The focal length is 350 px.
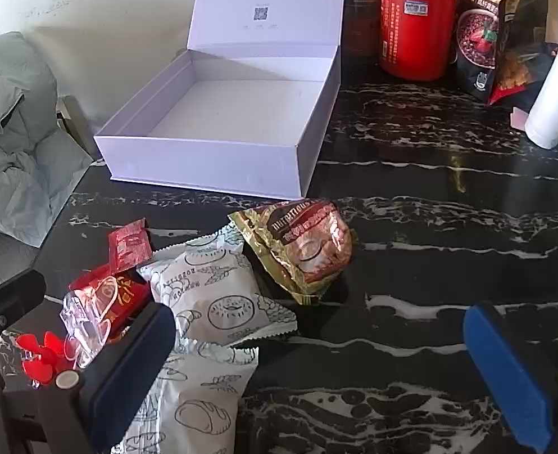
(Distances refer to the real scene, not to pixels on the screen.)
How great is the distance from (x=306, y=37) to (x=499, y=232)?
0.331 metres

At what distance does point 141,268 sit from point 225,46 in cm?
33.8

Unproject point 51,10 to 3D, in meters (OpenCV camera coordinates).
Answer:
(-0.593, -0.515, 0.599)

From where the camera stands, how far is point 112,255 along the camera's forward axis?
0.862 ft

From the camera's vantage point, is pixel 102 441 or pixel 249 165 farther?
pixel 249 165

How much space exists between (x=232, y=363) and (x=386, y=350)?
0.100 metres

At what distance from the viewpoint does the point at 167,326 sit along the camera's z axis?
10.4cm

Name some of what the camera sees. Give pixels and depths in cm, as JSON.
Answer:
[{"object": "red canister", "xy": [414, 22], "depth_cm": 35.7}, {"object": "black marble table", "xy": [434, 264], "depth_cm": 24.5}, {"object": "gold packet", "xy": [305, 247], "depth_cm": 23.1}, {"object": "open white box", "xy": [204, 157], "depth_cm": 29.7}, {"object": "black snack bag", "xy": [490, 0], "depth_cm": 30.7}]

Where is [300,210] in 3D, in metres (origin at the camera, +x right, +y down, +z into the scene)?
(0.015, -0.011, 0.241)

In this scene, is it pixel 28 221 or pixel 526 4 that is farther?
pixel 28 221

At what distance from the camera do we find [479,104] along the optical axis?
0.380 metres

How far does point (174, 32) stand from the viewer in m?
0.643

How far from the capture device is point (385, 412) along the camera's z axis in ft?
0.605

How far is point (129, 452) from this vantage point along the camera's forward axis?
0.146m

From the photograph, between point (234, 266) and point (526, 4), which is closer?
point (234, 266)

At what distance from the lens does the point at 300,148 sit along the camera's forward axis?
0.273 m

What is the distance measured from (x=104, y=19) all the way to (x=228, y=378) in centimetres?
81.0

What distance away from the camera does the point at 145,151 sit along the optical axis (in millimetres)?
311
